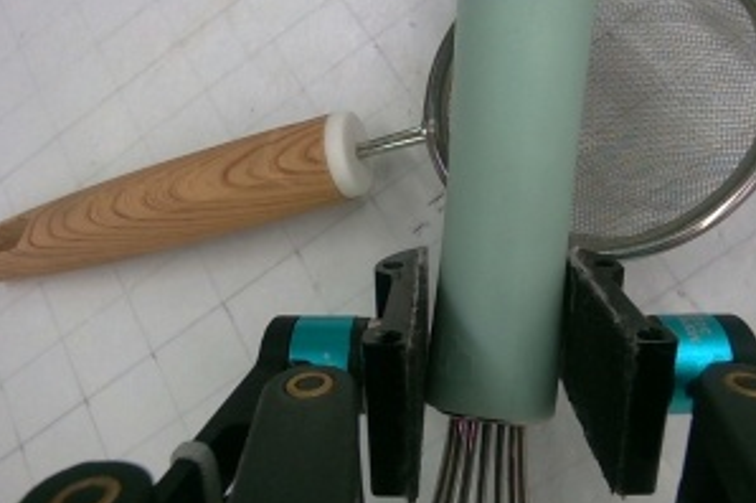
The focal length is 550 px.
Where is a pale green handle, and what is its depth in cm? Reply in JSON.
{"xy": [523, 24], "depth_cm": 8.5}
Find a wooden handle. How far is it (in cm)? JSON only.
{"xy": [254, 179], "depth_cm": 11.9}
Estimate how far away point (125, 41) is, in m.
0.17
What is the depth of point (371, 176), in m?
0.13
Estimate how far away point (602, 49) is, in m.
0.13
